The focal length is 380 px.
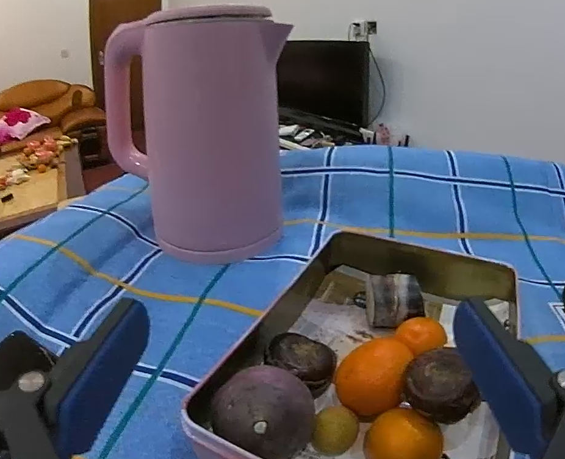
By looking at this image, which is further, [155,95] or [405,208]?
[405,208]

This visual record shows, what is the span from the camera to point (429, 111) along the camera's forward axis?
1579 millimetres

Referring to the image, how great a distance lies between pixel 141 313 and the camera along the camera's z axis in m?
0.104

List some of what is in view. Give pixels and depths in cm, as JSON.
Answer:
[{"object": "big purple fruit", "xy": [263, 414], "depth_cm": 15.1}, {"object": "tall pink kettle", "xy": [213, 133], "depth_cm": 29.8}]

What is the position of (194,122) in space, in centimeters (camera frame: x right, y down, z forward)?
(-7.3, -8.7, 29.2)

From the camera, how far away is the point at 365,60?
162.2 cm

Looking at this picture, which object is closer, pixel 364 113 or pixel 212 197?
pixel 212 197

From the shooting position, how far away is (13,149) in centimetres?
232.3

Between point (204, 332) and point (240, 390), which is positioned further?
point (204, 332)

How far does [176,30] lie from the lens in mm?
257

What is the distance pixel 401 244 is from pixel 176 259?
0.682ft

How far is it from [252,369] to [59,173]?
5.754 ft

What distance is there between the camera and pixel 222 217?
33.0 cm

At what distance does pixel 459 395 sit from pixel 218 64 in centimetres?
27.6

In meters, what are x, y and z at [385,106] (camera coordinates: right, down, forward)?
(0.524, -0.622, 1.780)

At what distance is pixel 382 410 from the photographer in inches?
6.86

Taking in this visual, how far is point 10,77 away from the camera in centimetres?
291.5

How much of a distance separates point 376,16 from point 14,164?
2052 mm
